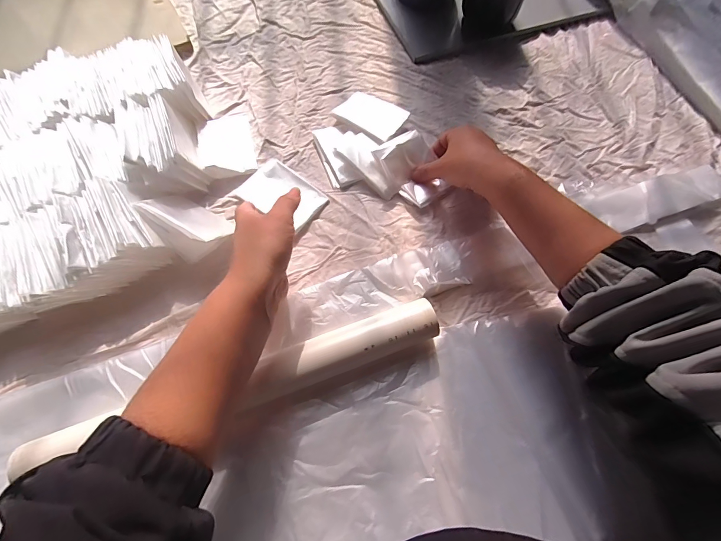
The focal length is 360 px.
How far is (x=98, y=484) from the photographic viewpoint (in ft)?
0.597

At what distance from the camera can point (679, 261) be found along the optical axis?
0.792 ft

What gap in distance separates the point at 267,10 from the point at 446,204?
16.03 inches

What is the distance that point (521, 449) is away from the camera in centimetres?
32.5

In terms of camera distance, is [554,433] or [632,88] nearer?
[554,433]

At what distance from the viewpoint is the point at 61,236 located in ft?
1.115

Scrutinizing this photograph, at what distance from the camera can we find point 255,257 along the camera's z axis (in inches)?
10.80

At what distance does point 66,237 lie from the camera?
0.340 metres

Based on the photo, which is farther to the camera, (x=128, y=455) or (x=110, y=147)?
(x=110, y=147)

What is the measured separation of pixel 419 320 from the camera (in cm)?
33.3

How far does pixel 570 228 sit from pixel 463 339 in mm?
141

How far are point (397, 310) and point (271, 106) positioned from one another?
0.324m

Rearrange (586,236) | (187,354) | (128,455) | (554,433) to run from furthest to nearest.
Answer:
(554,433) > (586,236) > (187,354) > (128,455)

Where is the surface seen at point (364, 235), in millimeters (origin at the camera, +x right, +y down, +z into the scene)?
(5, -40, 409)

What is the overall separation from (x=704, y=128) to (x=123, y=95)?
0.739 metres

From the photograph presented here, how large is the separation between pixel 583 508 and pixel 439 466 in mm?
129

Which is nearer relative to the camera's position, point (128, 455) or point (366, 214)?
point (128, 455)

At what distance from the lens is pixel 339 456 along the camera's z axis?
32.3cm

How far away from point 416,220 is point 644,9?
0.492 m

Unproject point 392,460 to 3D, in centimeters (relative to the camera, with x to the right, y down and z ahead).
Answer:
(3.0, 17.3, 32.4)

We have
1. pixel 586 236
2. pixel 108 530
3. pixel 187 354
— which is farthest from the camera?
pixel 586 236

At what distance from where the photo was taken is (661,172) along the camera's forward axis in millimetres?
458

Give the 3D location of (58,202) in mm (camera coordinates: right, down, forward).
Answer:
(-295, -66, 348)
